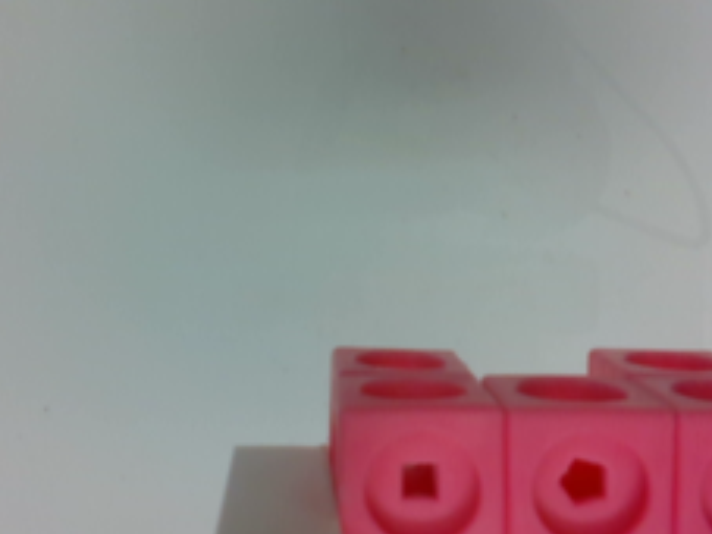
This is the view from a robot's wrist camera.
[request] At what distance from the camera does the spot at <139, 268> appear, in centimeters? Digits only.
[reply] 23.3
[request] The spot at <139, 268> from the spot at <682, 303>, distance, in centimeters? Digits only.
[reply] 13.3
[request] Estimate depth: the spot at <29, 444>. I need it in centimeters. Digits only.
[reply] 23.6
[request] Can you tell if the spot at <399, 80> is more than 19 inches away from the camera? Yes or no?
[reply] No
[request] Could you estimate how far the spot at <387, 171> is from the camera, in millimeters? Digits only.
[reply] 234
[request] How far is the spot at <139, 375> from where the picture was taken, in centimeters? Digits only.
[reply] 23.6
